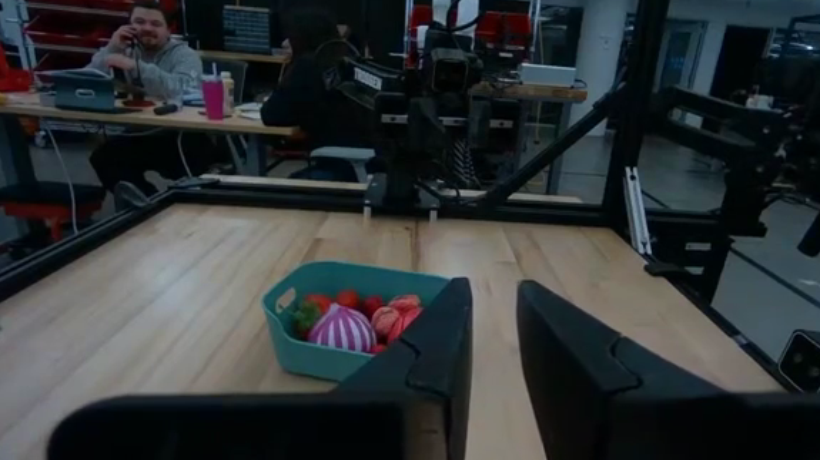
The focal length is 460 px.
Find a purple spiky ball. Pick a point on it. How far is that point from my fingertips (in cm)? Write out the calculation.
Where the fingertips would meet: pixel (496, 306), depth ≈ 11.0 cm
Purple spiky ball: pixel (342, 331), depth ≈ 36.8 cm
Forward = object depth − fingertip depth = 36.8 − 11.0 = 25.8 cm
Right of the fingertips ≈ -9.9 cm
Down from the fingertips ≈ 6.5 cm
Distance = √(forward² + right² + down²) = √(25.8² + (-9.9)² + 6.5²) = 28.4 cm
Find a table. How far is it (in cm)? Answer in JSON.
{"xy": [265, 126], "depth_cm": 205.4}
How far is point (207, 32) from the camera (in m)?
4.310
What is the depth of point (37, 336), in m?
0.385
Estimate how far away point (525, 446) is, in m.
0.323
